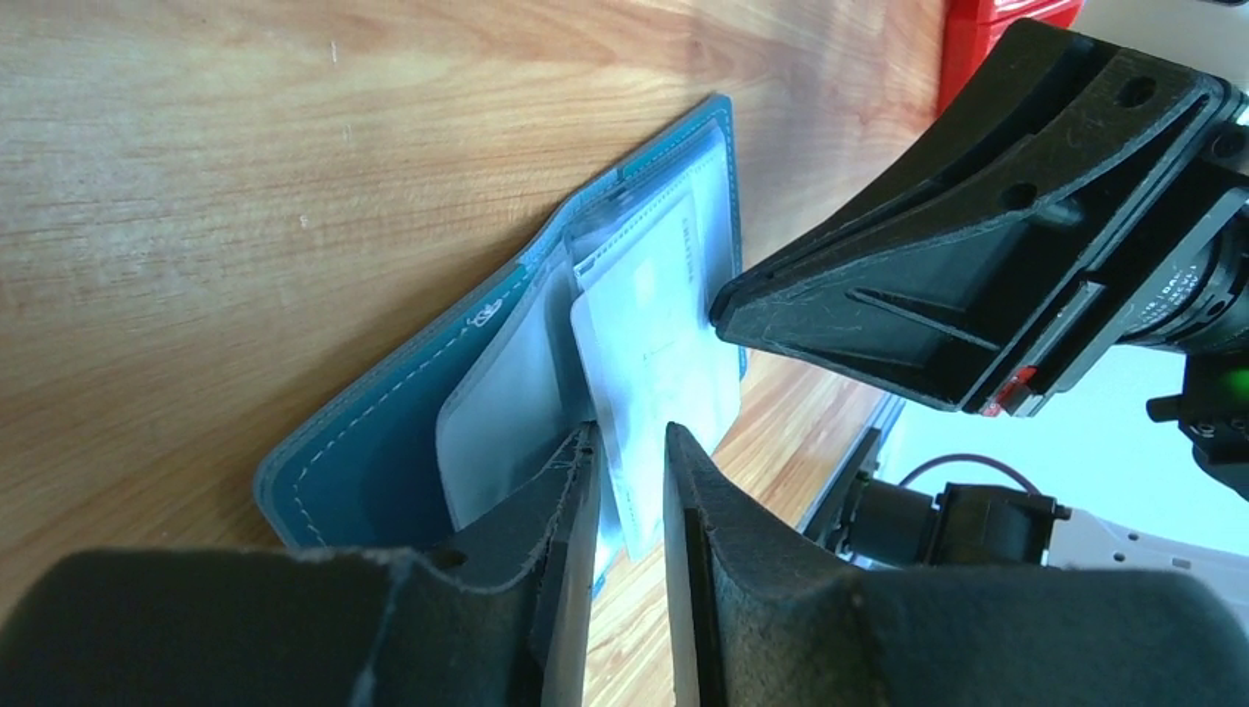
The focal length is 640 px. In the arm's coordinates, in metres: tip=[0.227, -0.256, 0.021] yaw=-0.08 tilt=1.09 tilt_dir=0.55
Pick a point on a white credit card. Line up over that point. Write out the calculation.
White credit card: pixel (657, 361)
Where the gripper would land: (569, 416)
Gap right in the picture ≈ 0.019 m
Gap up in the picture ≈ 0.012 m
Picture right, in the arm's axes = (cos(yaw), sin(yaw)) = (cos(-0.08), sin(-0.08)) = (0.997, -0.080)
Picture up, in the arm's axes = (-sin(yaw), cos(yaw)) = (0.080, 0.997)
Move = gap right × picture right + gap up × picture up = 0.019 × (0.997, -0.080) + 0.012 × (0.080, 0.997) = (0.020, 0.010) m
Goal = tip + move = (0.227, -0.256) + (0.020, 0.010) = (0.247, -0.246) m
Length of the move = √(0.020² + 0.010²) = 0.022 m
Lined up to begin with (within 0.02 m)? 0.022 ≥ 0.02, so no
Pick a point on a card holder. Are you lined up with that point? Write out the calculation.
Card holder: pixel (349, 479)
Where the gripper would land: (569, 416)
Gap right in the picture ≈ -0.062 m
Gap up in the picture ≈ 0.014 m (as if seen from straight overhead; perspective puts the point's pixel below the landing spot)
Picture right, in the arm's axes = (cos(yaw), sin(yaw)) = (cos(-0.08), sin(-0.08)) = (0.997, -0.080)
Picture up, in the arm's axes = (-sin(yaw), cos(yaw)) = (0.080, 0.997)
Move = gap right × picture right + gap up × picture up = -0.062 × (0.997, -0.080) + 0.014 × (0.080, 0.997) = (-0.061, 0.019) m
Goal = tip + move = (0.227, -0.256) + (-0.061, 0.019) = (0.166, -0.237) m
Length of the move = √((-0.061)² + 0.019²) = 0.064 m
Lined up (within 0.02 m)? 0.064 ≥ 0.02, so no
